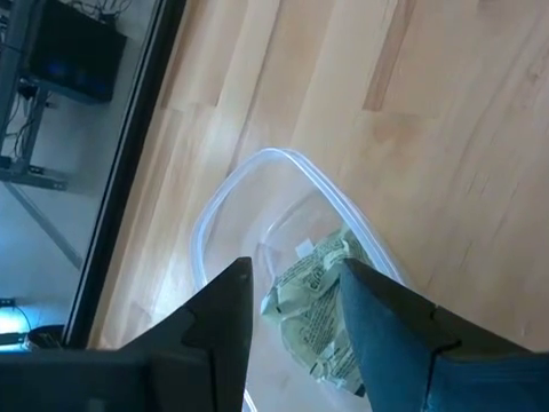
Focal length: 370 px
The distance between the camera and pixel (44, 139) comes out to 300 centimeters.
The estimated distance from pixel (151, 275) to pixel (77, 69) is 230 centimeters.
The 3D distance between pixel (44, 271) and pixel (44, 139) comes to 111 centimeters.
Measured in 3D, the distance from pixel (315, 262) to pixel (228, 389) is 10 centimeters.
The depth of pixel (77, 69) is 216 centimeters.
